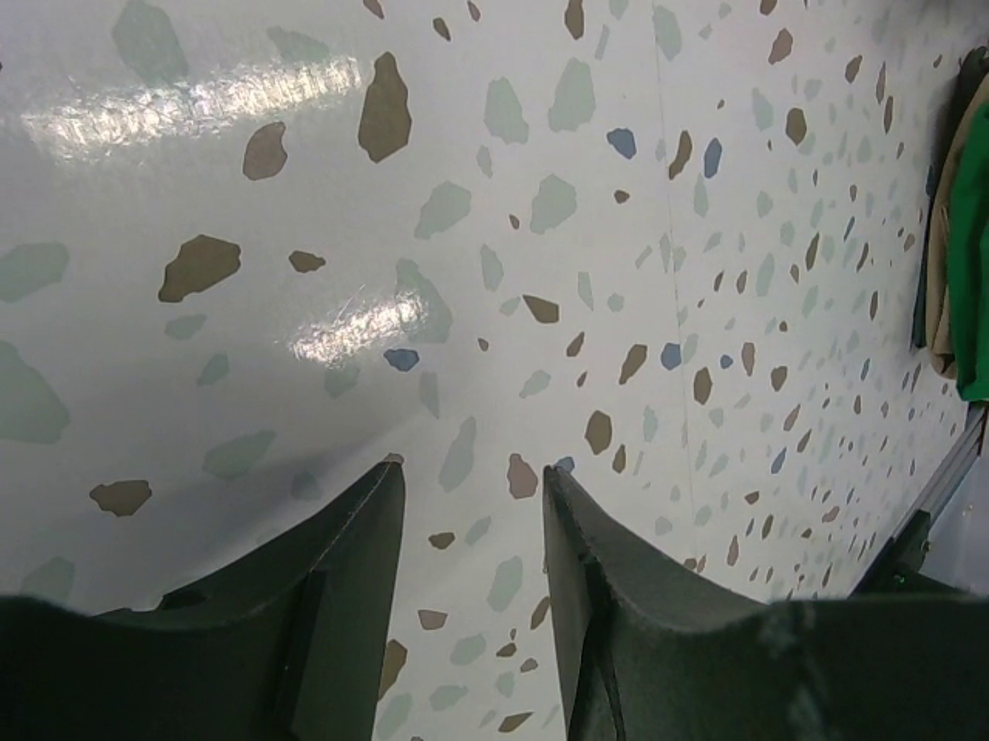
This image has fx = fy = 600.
Q: What is the distance that the fingertips are from the green cloth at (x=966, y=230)? Report lengths in inches. A rough figure will do.
A: around 17in
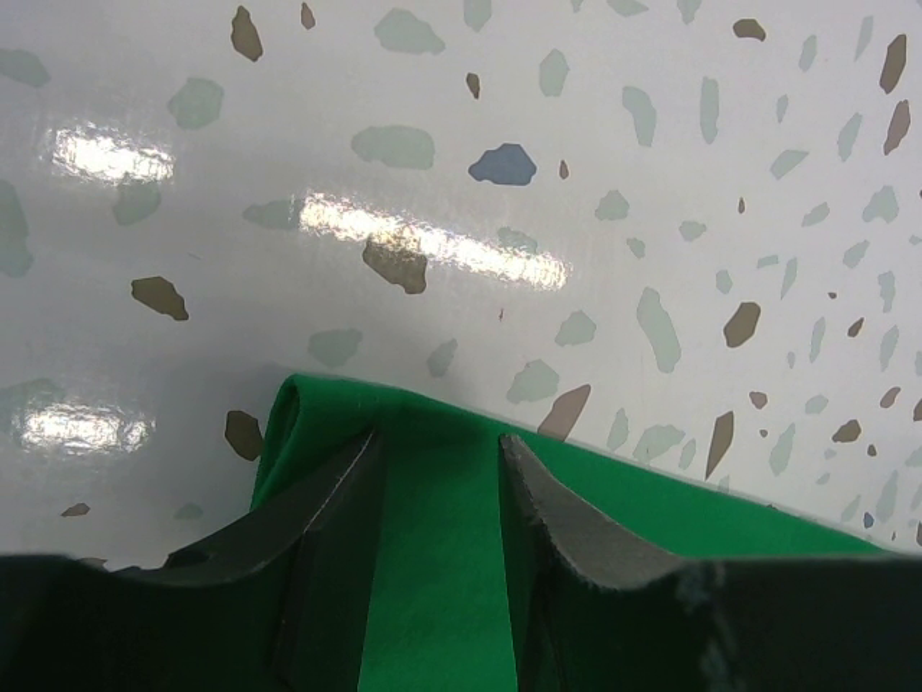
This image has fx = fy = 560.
Q: What is the distance that the fingertips are from the green cloth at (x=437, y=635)? Report lengths in inches. A rough figure will do.
A: around 3in
